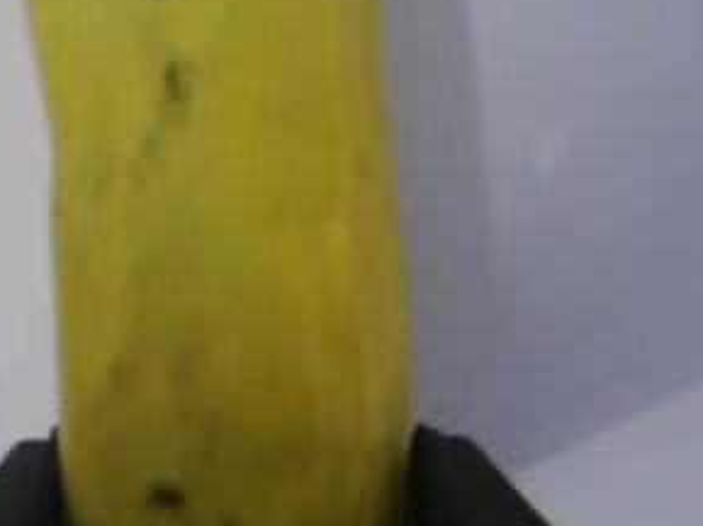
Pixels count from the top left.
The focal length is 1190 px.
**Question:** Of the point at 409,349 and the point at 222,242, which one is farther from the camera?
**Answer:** the point at 409,349

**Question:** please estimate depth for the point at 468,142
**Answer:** about 13.4 cm

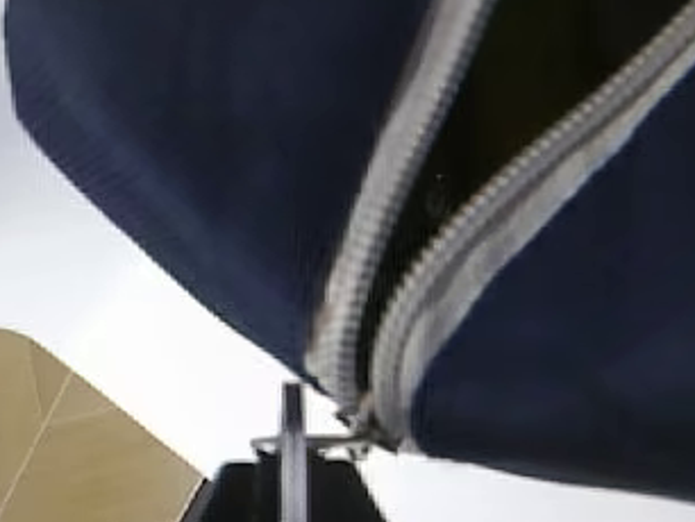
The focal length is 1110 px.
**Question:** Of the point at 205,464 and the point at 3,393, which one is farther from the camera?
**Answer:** the point at 3,393

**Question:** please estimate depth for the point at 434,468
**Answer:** about 33.0 cm

